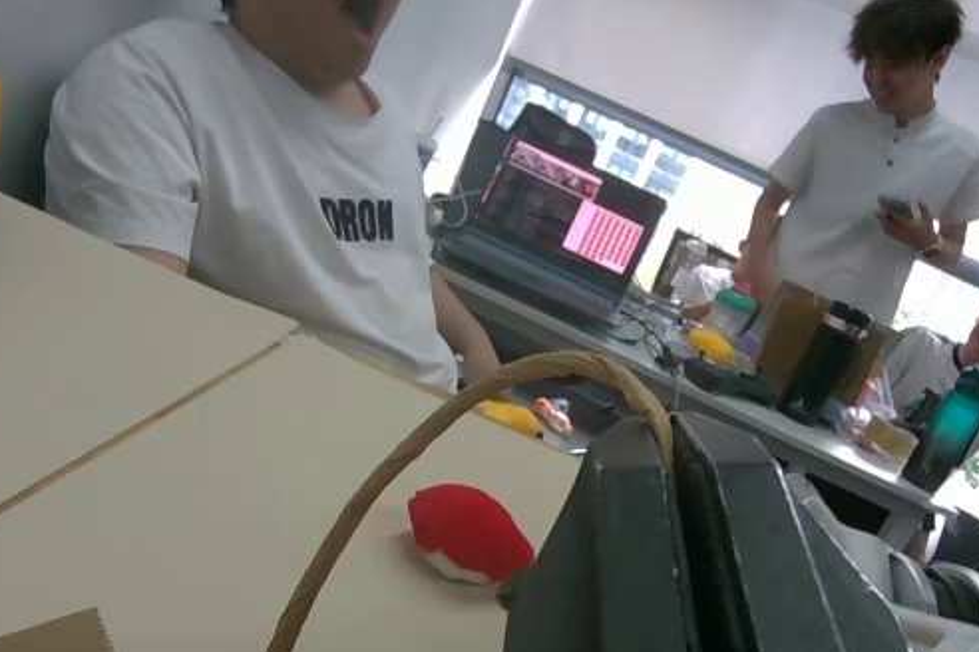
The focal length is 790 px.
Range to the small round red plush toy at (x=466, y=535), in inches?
17.7 in.

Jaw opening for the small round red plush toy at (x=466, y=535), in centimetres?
5.5 cm.

